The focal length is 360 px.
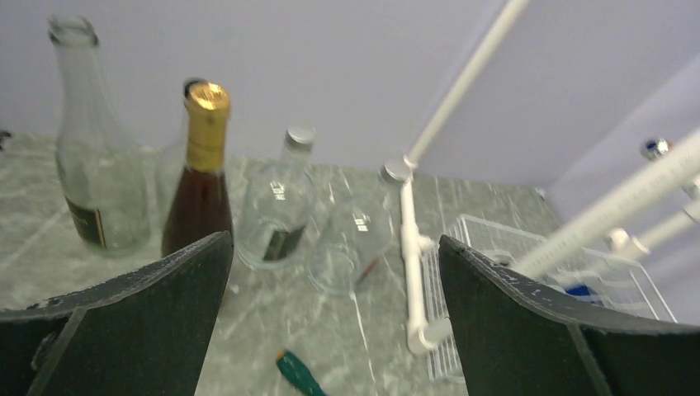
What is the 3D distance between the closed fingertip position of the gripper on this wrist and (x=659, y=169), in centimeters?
26.1

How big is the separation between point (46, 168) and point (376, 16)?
53.9 cm

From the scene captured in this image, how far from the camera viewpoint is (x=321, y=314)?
20.49 inches

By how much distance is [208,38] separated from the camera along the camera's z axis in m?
0.505

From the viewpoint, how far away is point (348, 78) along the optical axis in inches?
23.51

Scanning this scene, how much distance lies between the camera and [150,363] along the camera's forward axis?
0.089 metres

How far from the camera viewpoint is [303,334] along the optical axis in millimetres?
492

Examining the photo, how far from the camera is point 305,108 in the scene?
2.051ft

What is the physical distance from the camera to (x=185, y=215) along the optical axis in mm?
319

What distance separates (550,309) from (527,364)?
0.51 inches

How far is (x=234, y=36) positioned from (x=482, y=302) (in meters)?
0.528

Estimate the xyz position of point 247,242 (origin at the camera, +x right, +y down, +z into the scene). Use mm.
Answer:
(-141, 59, 495)

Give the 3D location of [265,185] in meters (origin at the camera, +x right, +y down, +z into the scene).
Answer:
(-0.104, -0.019, 0.442)

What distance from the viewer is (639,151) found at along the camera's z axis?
2.565 ft

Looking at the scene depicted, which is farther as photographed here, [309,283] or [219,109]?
[309,283]

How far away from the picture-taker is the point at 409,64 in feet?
1.968

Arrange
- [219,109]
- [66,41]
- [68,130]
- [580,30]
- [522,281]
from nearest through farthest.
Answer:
[522,281] < [219,109] < [66,41] < [68,130] < [580,30]

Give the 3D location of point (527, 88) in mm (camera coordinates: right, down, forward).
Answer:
(351, -219, 696)

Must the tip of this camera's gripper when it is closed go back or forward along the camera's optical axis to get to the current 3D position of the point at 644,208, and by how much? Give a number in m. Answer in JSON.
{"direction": "forward", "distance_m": 0.124}

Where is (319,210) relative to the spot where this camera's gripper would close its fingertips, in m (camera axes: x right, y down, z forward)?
(-0.048, 0.002, 0.498)

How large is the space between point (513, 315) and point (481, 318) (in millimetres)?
20

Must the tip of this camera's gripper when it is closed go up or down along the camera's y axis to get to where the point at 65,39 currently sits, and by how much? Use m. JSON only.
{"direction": "up", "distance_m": 0.146}

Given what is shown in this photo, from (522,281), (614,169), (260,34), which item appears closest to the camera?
(522,281)

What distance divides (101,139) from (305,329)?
1.112ft

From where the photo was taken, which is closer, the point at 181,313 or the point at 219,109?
the point at 181,313

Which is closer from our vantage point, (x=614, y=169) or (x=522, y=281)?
(x=522, y=281)

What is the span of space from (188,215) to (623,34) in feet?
2.583
